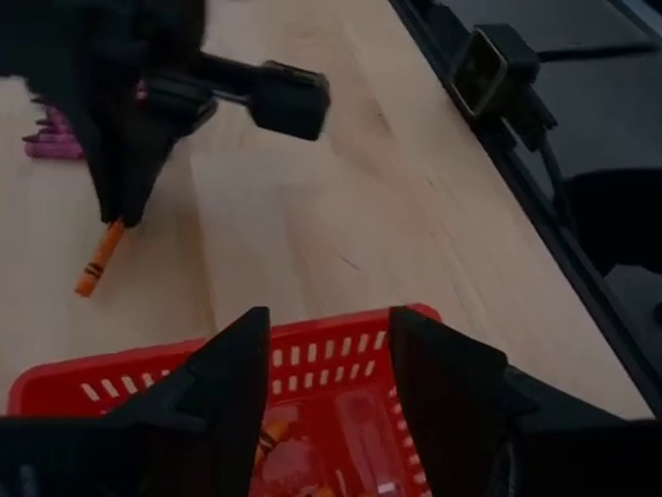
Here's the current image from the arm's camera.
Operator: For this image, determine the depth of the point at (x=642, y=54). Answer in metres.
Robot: 2.04 m
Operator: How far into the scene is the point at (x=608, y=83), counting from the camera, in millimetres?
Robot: 1890 mm
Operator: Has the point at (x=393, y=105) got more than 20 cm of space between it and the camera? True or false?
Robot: true
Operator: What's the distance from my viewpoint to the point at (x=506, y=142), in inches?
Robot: 13 in
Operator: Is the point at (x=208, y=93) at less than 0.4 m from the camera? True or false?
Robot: true
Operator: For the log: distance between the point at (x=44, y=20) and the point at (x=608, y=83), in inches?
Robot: 87 in
